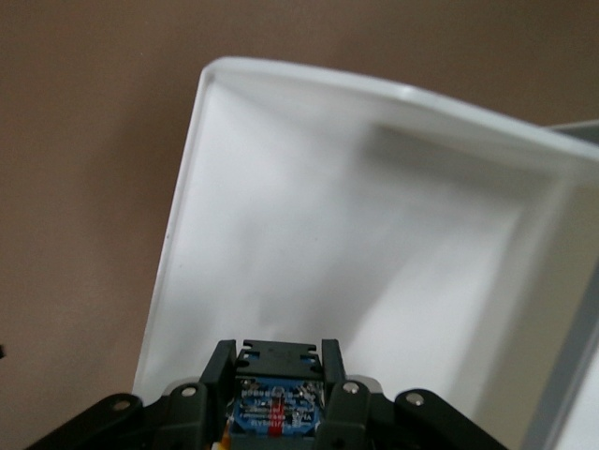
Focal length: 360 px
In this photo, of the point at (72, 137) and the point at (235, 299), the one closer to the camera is the point at (235, 299).
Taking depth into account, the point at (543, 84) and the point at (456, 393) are 366 mm apart.
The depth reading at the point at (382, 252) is 196 mm.
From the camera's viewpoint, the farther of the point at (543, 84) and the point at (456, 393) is the point at (543, 84).
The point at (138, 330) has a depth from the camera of 404 mm.
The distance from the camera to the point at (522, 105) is 401 mm.
